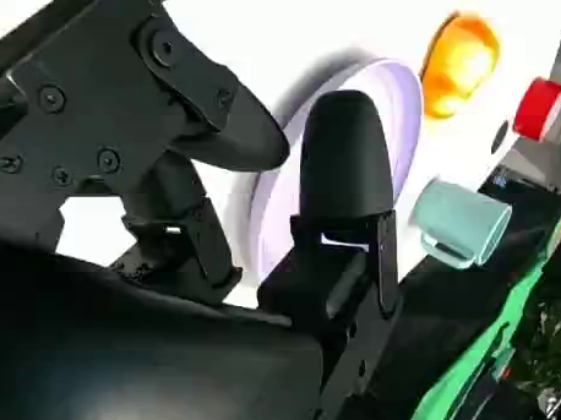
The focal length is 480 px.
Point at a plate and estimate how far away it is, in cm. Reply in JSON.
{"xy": [397, 110], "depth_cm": 39.3}
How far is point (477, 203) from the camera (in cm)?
55.3
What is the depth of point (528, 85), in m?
0.739
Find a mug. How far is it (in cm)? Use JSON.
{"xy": [463, 224], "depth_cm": 54.7}
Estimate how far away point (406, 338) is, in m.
0.979
